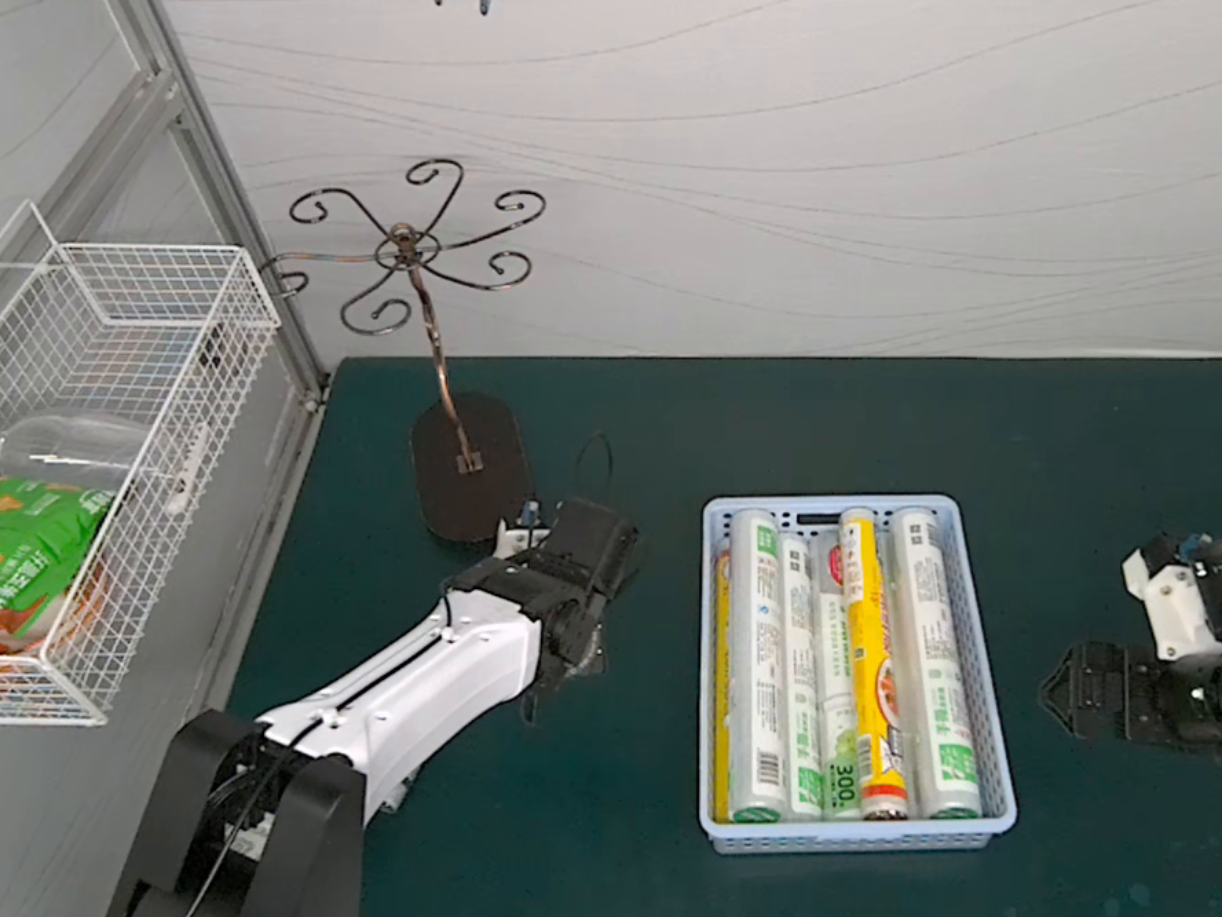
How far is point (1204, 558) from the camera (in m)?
0.603
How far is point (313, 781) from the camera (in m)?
0.447
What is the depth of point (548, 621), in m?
0.631
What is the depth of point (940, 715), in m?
0.855
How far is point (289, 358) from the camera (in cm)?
120.3
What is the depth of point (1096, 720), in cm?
68.0
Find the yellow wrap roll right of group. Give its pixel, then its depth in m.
(721, 559), 1.019 m
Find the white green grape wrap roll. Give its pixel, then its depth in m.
(804, 563), 1.008 m
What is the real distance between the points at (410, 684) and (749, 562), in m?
0.461
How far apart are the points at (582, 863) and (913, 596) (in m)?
0.375
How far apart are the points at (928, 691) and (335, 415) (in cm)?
75.9
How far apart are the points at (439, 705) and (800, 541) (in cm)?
53.6
